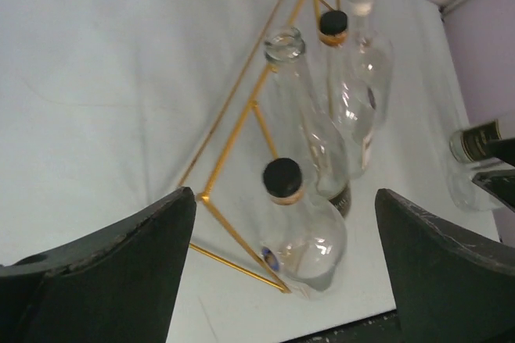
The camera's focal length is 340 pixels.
Does the black cap at pixel (281,175) have a width smaller than 4 centimeters? Answer yes or no.
yes
What displacement of the black cap at pixel (281,175), in camera-frame left/right, up/down and forward/back, would make it coincide with the bottle at pixel (313,132)?
right: 2.9 centimeters, up: 3.6 centimeters and forward: 7.6 centimeters
